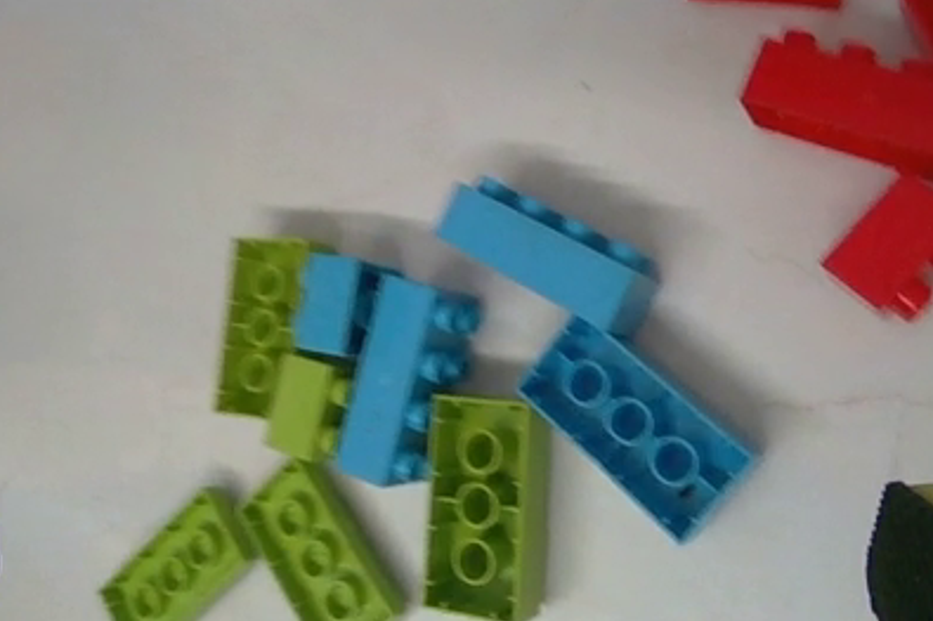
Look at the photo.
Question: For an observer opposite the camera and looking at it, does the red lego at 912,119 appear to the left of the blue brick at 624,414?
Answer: Yes.

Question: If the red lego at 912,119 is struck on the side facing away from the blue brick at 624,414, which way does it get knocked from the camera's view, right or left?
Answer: Left.

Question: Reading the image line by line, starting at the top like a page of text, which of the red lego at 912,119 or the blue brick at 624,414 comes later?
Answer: The blue brick.

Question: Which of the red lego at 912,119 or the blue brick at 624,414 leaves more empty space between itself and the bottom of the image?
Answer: The red lego.

